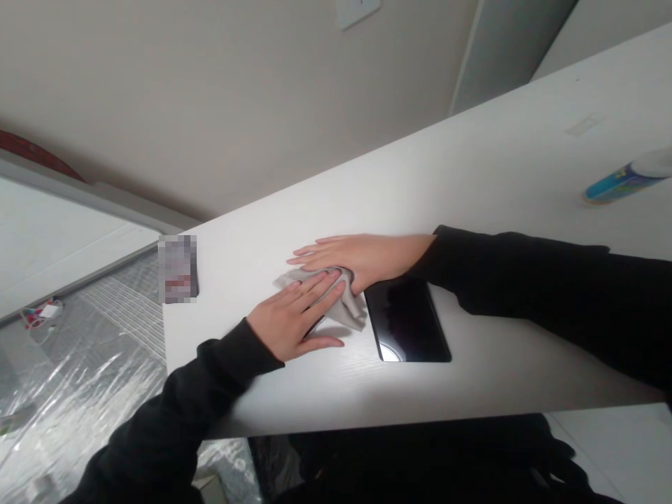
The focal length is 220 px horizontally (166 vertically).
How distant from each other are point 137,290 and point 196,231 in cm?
51.2

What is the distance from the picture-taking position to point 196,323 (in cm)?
35.2

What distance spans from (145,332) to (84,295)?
42.3 cm

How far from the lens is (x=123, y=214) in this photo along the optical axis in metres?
0.516

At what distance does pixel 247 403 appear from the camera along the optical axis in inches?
10.46

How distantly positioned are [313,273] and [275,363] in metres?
0.159

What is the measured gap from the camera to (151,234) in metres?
0.582

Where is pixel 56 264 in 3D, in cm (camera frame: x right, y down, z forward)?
(-91.5, 5.4, 60.4)

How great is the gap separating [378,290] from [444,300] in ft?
1.085

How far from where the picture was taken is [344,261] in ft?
0.873

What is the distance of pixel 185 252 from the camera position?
377 millimetres

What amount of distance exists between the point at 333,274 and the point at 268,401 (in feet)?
0.739

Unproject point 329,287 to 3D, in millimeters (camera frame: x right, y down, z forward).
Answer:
(-9, 61, 288)

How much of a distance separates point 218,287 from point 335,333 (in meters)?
0.234

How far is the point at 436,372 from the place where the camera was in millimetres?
251

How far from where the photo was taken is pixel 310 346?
256mm

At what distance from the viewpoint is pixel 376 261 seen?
0.257 meters

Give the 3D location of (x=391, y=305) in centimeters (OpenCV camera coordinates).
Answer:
(13.7, 17.8, 58.3)
